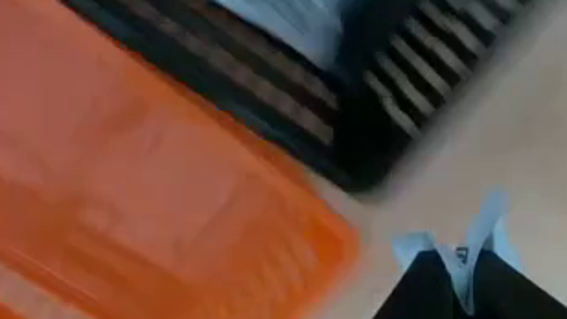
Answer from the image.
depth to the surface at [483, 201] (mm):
207
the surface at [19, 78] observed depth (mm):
200
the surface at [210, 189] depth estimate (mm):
209
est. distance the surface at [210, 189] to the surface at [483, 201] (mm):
96
